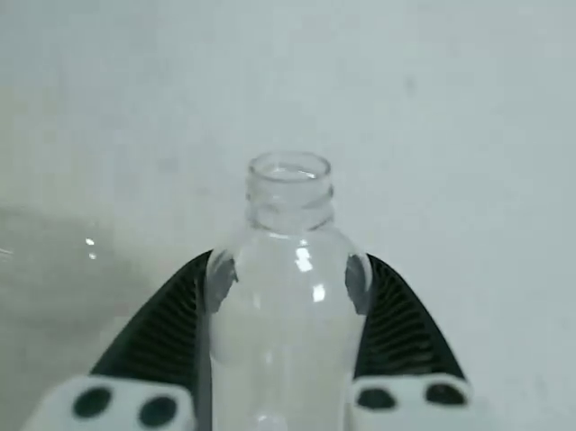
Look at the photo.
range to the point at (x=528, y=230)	28.1 cm
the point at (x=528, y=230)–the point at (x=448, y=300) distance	8.3 cm
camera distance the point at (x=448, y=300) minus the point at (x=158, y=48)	-5.1 cm
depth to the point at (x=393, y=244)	26.6 cm
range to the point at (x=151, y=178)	26.7 cm
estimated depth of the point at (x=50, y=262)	24.1 cm
